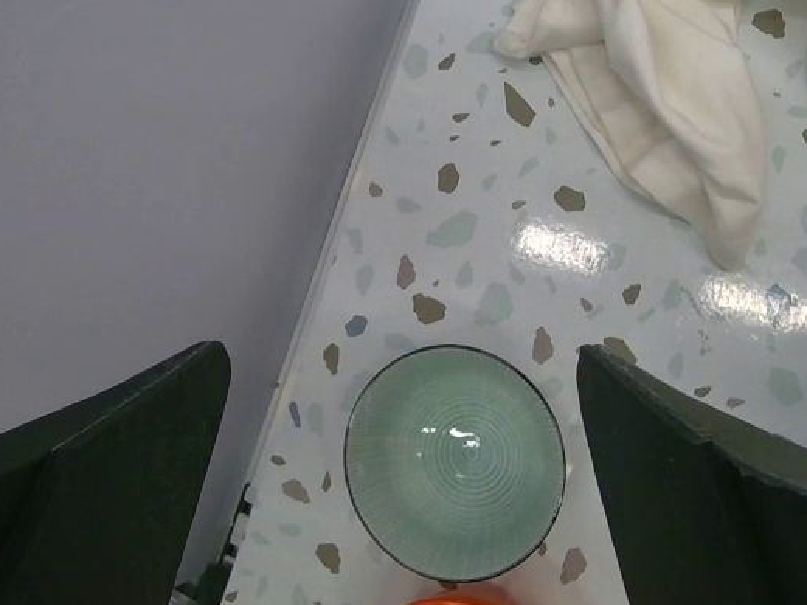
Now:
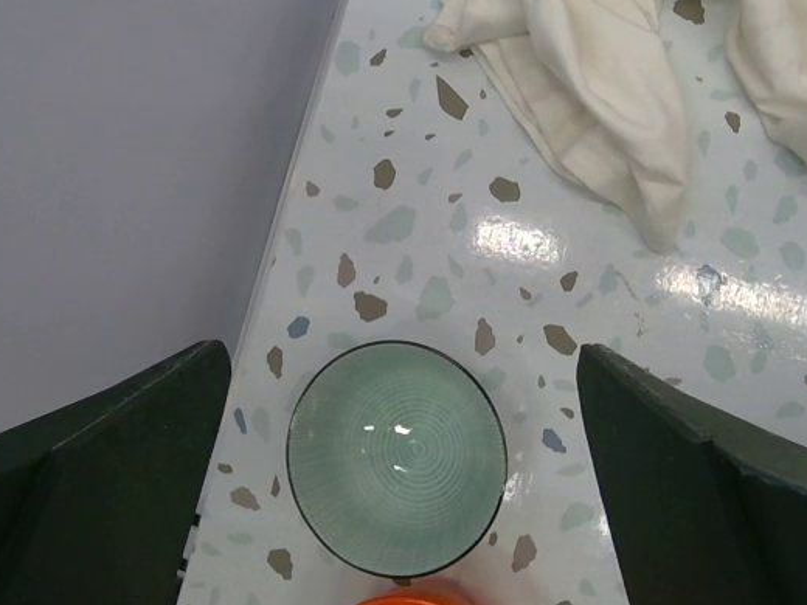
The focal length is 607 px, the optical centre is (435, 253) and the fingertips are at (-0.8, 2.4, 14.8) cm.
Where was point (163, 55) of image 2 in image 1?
[240, 55]
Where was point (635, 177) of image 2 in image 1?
[707, 192]
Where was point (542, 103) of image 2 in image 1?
[612, 113]
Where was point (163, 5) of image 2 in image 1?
[244, 6]
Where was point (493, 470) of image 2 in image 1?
[548, 480]
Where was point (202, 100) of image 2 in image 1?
[273, 99]
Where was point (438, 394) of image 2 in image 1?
[494, 400]
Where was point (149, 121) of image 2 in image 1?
[223, 119]
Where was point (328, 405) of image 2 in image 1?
[384, 405]
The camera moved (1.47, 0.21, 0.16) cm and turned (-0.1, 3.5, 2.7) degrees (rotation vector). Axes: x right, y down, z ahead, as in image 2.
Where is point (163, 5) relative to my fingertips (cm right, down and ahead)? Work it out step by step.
Match in image 1: (244, 6)
Lens distortion: small, but the shift is too small to rely on once the turn is undone
Depth by eye ≈ 30.3 cm
Right of the camera ≈ -13.7 cm
Down from the camera ≈ -12.5 cm
Offset = (right, down, depth) − fingertips = (-13.7, -12.5, 30.3) − (-0.8, 2.4, 14.8) = (-12.9, -14.9, 15.5) cm
Between the fingers? no
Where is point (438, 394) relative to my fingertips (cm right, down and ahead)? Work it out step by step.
Match in image 1: (494, 400)
Lens distortion: small
Corrected for the turn = (494, 400) rotated by (0.1, -3.5, -2.7) degrees = (464, 396)
Shift in x = 464 − 438 = 26 px
Pixels from centre = 464 − 435 = 29 px
Depth = (focal length × move right − pixels from centre × move ahead) ÷ shift = (607 × 1.47 − 29 × 0.16) ÷ 26 = (892.29 − 4.64) ÷ 26 = 887.65 ÷ 26 = 34.1 cm
Right of the camera = (x − centre x) × depth ÷ focal length = (438 − 435) × 34.1 ÷ 607 = 0.2 cm
Down from the camera = (y − centre y) × depth ÷ focal length = (394 − 253) × 34.1 ÷ 607 = 7.9 cm
Offset = (right, down, depth) − fingertips = (0.2, 7.9, 34.1) − (-0.8, 2.4, 14.8) = (1.0, 5.5, 19.3) cm
Between the fingers? no
